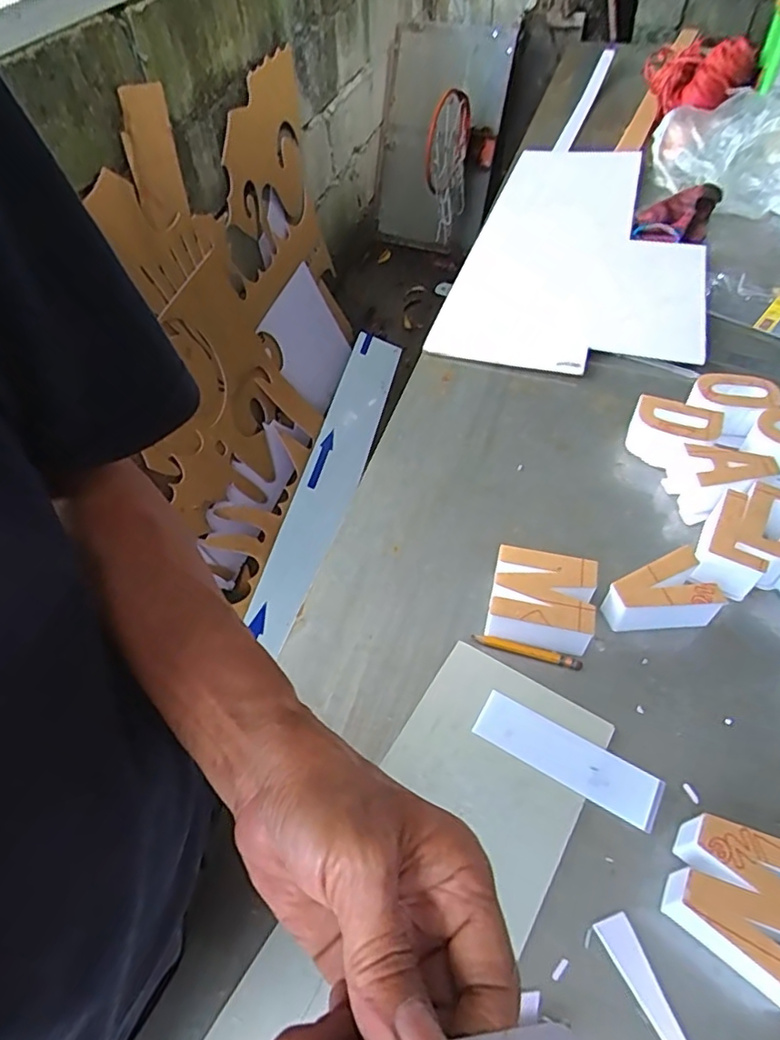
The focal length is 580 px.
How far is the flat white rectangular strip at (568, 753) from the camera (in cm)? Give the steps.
Edge pixels: (482, 709), (657, 810)
True size across the view ≈ 15.2 cm
Apparent size = sqrt((657 - 482)^2 + (810 - 709)^2) = 202 px
Depth = focal length * true size / apparent size = 580 * 15.2 / 202 = 43.6 cm
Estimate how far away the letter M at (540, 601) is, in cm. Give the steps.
Edge pixels: (490, 592), (596, 611)
True size across the view ≈ 9.2 cm
Apparent size = sqrt((596 - 490)^2 + (611 - 592)^2) = 108 px
Depth = focal length * true size / apparent size = 580 * 9.2 / 108 = 49.4 cm
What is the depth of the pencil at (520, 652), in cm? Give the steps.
Edge pixels: (472, 638), (582, 665)
True size across the view ≈ 9.5 cm
Apparent size = sqrt((582 - 472)^2 + (665 - 638)^2) = 113 px
Depth = focal length * true size / apparent size = 580 * 9.5 / 113 = 48.8 cm
